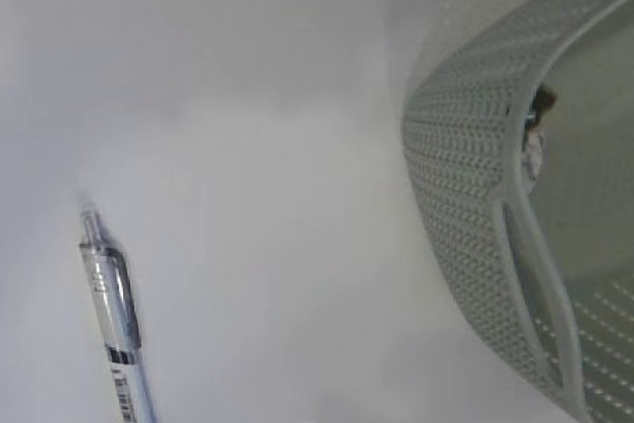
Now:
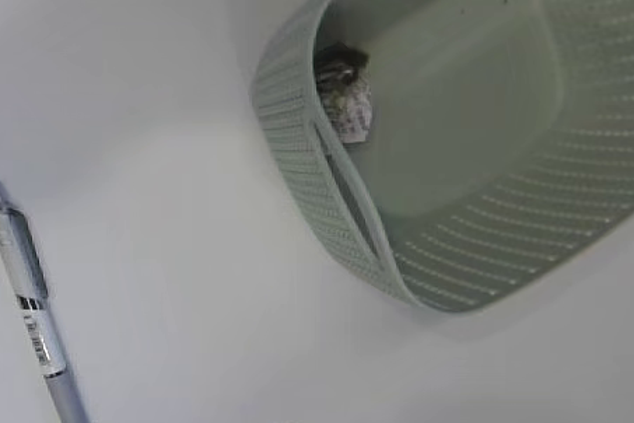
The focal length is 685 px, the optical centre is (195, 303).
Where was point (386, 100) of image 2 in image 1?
[560, 143]
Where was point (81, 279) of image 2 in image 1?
[179, 329]
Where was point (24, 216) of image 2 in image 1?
[122, 255]
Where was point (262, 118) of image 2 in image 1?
[414, 162]
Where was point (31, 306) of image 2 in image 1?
[122, 359]
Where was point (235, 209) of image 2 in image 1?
[363, 260]
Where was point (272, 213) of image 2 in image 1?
[404, 267]
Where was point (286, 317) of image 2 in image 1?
[402, 384]
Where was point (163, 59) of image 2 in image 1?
[303, 81]
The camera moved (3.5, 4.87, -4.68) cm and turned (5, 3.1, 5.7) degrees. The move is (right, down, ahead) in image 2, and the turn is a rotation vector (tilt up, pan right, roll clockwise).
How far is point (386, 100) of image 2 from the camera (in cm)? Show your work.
Match in image 1: (560, 143)
Lens distortion: small
With the camera's turn undone = (560, 143) rotated by (-5, -3.1, -5.7) degrees = (494, 176)
Disparity in x = 494 - 386 = 108 px
Pixels from centre = 494 - 195 = 299 px
Depth = (focal length · move right - pixels from centre · move ahead) / disparity = (685 · 3.5 - 299 · (-4.68)) / 108 = (2397.5 - (-1399.32)) / 108 = 3796.82 / 108 = 35.2 cm
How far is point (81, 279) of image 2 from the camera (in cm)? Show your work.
Match in image 1: (179, 329)
Lens distortion: small
With the camera's turn undone = (179, 329) rotated by (-5, -3.1, -5.7) degrees = (147, 393)
Disparity in y = 393 - 279 = 114 px
Pixels from centre = 393 - 303 = 90 px
Depth = (focal length · move down - pixels from centre · move ahead) / disparity = (685 · 4.87 - 90 · (-4.68)) / 114 = (3335.95 - (-421.2)) / 114 = 3757.15 / 114 = 33.0 cm
